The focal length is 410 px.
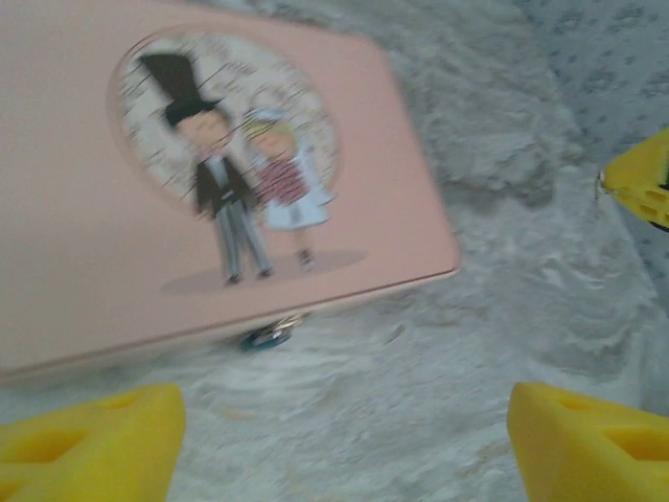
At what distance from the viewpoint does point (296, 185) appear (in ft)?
0.70

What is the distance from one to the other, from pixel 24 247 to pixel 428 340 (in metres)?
0.28

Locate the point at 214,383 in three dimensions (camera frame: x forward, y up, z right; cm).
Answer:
(24.3, -7.8, -7.4)

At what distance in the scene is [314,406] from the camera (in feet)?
0.88

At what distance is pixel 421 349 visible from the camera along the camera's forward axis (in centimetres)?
32.8

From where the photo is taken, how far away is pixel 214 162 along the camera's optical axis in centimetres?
19.6

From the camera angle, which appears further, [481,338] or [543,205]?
[543,205]

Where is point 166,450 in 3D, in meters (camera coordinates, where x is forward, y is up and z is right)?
(0.085, -0.042, -0.036)

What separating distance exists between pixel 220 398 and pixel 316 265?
0.11 metres

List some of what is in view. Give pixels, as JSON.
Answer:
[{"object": "padlock", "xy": [266, 336]}]

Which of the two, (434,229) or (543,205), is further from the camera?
(543,205)

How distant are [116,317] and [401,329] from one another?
0.22 meters

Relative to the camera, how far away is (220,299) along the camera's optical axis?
0.574 ft

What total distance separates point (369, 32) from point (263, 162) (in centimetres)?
30.5

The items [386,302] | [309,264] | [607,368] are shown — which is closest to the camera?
[309,264]

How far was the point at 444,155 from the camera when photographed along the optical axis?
43.0 cm

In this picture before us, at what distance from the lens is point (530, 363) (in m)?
0.39

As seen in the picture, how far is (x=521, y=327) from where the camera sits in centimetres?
39.8
